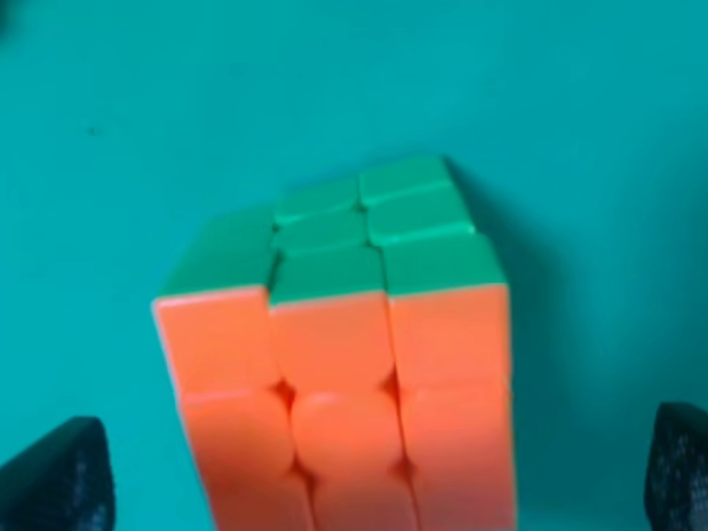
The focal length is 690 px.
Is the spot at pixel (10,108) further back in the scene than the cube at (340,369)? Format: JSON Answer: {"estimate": true}
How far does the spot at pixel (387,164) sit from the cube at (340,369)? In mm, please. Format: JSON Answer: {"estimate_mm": 58}
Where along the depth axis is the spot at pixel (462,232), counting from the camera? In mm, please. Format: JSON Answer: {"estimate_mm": 116}
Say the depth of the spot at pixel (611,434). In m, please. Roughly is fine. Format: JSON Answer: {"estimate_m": 0.18}
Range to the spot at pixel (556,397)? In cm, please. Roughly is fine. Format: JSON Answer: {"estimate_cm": 18}
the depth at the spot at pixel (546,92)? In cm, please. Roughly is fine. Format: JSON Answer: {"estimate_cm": 15}
